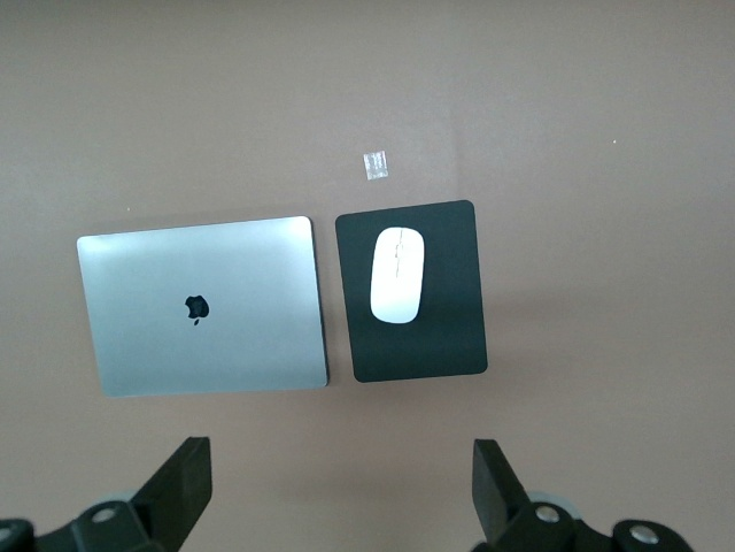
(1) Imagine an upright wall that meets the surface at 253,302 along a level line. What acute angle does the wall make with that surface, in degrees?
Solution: 90 degrees
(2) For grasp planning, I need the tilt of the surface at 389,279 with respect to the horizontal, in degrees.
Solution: 5 degrees
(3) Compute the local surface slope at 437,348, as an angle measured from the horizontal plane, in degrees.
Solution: 0 degrees
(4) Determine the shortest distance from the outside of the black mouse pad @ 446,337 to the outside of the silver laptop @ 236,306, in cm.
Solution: 2.7 cm
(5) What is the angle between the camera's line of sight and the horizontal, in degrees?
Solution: 80 degrees
